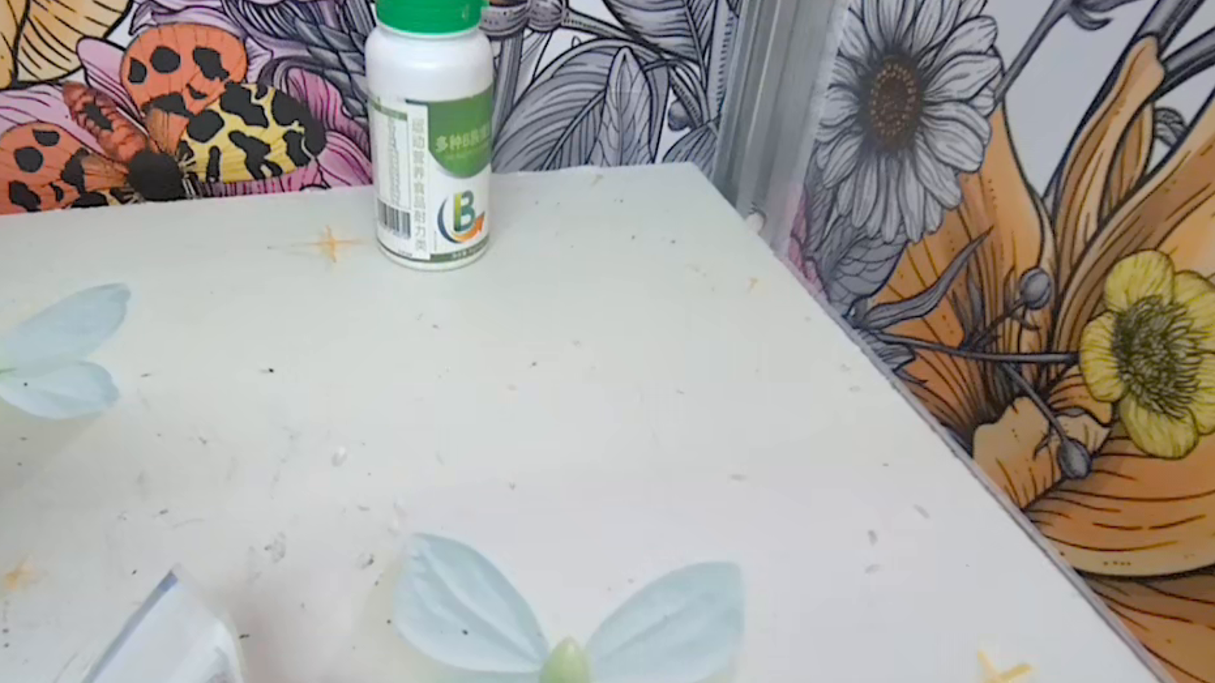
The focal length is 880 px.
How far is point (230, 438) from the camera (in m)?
0.294
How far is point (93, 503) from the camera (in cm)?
27.1
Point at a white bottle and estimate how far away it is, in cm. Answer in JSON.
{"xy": [424, 46], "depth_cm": 33.0}
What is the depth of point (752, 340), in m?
0.351
